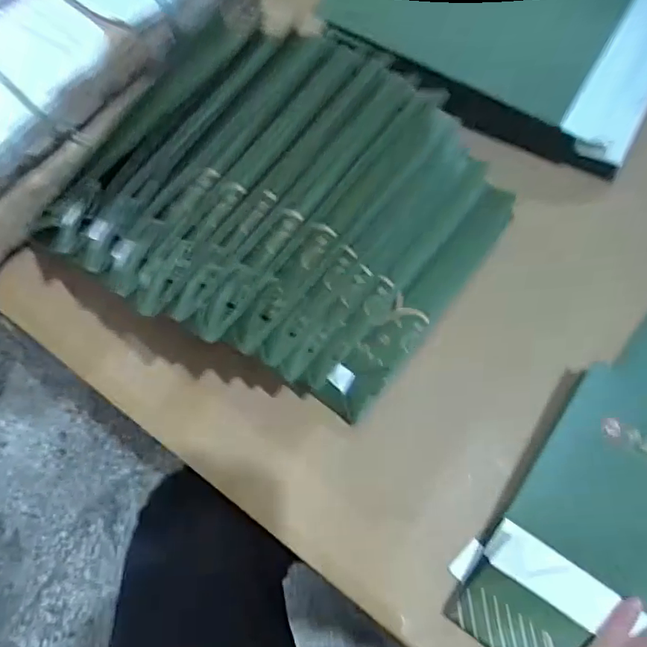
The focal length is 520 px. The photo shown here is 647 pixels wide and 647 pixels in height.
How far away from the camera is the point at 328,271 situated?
0.397 meters

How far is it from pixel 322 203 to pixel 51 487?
3.578 feet

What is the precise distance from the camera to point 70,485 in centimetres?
116.7

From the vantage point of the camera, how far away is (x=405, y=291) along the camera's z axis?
1.533 ft

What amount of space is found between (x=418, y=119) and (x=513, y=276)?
0.696ft

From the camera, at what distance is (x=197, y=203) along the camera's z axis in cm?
37.8

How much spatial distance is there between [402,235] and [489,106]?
0.236m

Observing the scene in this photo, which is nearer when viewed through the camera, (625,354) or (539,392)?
(539,392)

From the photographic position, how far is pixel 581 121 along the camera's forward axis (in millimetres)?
483

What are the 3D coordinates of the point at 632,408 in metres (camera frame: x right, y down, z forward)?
(0.304, 0.084, 0.506)

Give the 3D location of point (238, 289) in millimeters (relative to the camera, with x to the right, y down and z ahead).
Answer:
(-59, -24, 364)

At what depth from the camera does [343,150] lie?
0.395 meters

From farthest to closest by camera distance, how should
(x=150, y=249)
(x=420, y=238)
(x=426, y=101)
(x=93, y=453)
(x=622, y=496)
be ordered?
1. (x=93, y=453)
2. (x=622, y=496)
3. (x=420, y=238)
4. (x=426, y=101)
5. (x=150, y=249)

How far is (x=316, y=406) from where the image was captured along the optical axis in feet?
1.499

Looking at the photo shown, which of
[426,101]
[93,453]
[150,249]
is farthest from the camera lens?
[93,453]

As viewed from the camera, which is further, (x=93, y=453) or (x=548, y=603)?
(x=93, y=453)

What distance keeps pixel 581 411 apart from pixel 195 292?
1.542 feet

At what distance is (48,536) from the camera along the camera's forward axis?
1.136 meters

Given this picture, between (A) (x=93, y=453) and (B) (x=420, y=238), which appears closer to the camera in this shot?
(B) (x=420, y=238)

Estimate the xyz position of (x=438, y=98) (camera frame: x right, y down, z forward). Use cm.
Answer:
(9.1, -17.7, 41.1)

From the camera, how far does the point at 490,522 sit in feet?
1.350

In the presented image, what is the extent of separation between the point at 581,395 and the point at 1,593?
1199 mm

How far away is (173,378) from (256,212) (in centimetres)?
19.3
